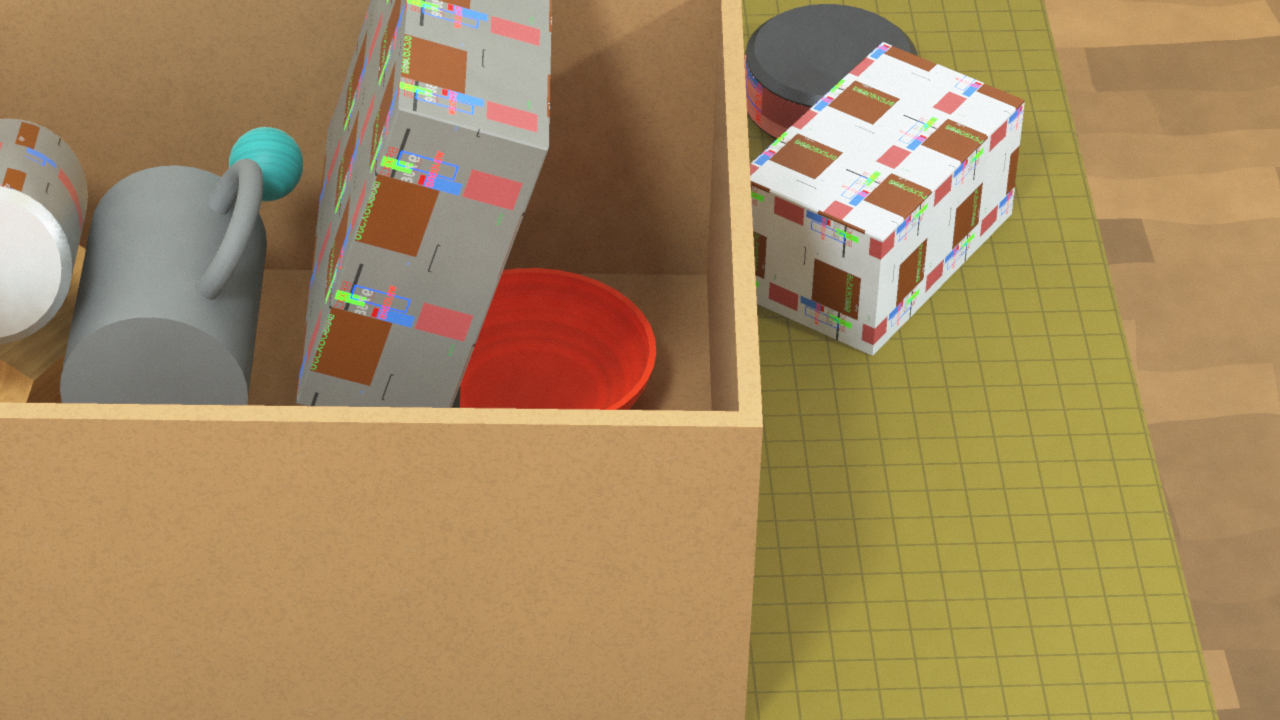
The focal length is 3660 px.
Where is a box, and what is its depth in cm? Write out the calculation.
Location: (881, 195)
Opposite edges: (803, 116), (957, 267)
Apparent size = sqrt((957 - 803)**2 + (267 - 116)**2) = 216 px
Physical size ~ 10.3 cm
Depth = focal length * physical size / apparent size = 3660 * 10.3 / 216 = 174.5 cm
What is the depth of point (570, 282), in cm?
166.0
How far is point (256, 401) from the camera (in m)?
1.640
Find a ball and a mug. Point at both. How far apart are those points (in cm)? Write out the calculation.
Ball: pixel (271, 159), depth ~ 154.6 cm
Mug: pixel (169, 290), depth ~ 147.8 cm
Gap in the image plane ~ 6.6 cm
Depth gap = 154.6 - 147.8 = 6.8 cm
Total distance = sqrt(gap in the image plane**2 + depth gap**2) = sqrt(6.6**2 + 6.8**2) = 9.5 cm
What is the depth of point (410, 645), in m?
1.460
